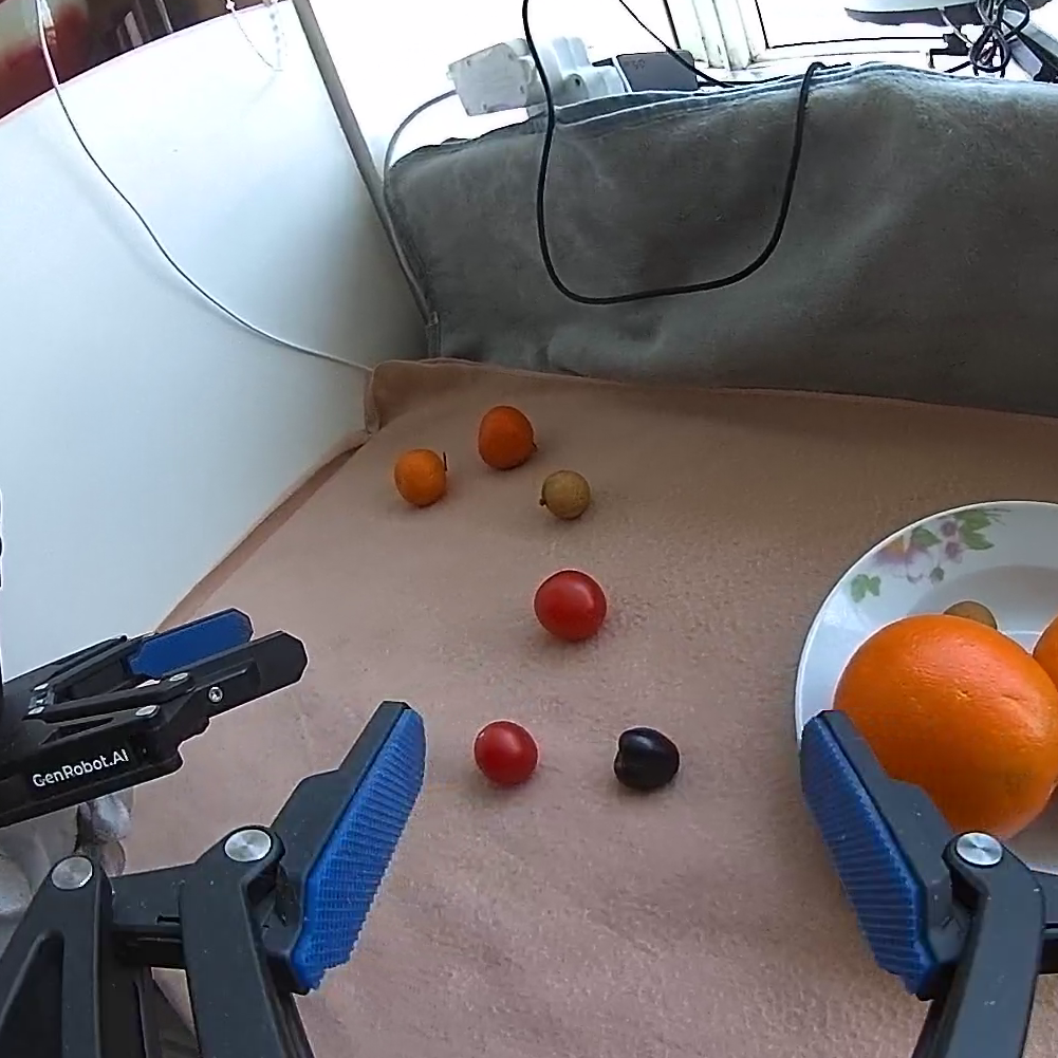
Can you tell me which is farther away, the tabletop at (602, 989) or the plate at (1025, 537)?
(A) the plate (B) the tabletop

(A)

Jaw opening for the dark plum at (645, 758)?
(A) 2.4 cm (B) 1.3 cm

(A)

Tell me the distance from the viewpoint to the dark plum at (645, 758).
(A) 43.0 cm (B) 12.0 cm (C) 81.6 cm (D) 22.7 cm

(D)

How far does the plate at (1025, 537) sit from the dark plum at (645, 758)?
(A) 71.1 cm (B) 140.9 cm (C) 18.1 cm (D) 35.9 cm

(C)

